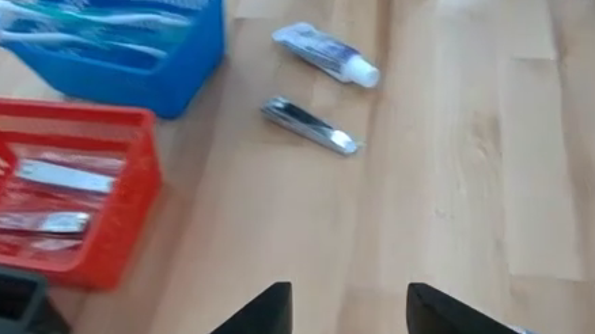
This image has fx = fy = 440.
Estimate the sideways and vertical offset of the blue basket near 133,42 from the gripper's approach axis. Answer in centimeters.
16.1 cm left, 7.8 cm up
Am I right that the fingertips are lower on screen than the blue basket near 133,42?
yes
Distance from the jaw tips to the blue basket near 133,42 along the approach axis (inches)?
11.8 in
